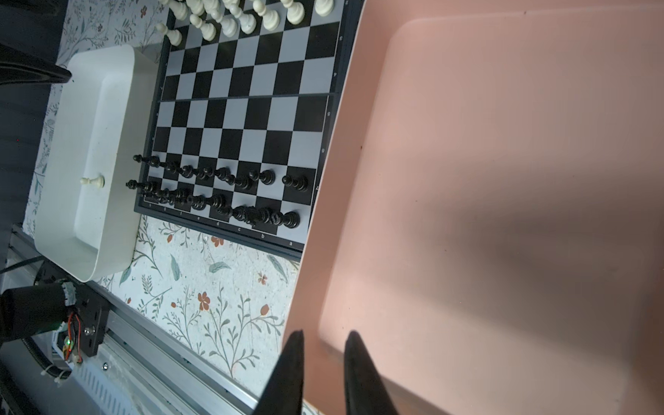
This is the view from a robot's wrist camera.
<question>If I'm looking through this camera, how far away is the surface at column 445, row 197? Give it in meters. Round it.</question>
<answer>Maybe 0.17 m.</answer>
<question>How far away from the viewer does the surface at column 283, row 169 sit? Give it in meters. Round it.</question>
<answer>About 0.21 m.</answer>
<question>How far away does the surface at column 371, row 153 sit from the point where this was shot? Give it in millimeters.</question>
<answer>Maybe 198 mm.</answer>
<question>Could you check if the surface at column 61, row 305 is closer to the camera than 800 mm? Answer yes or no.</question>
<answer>Yes.</answer>
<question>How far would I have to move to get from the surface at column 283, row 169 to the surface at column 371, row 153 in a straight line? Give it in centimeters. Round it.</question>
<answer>~7 cm</answer>
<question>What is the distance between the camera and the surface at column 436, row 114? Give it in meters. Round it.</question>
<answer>Looks like 0.18 m.</answer>
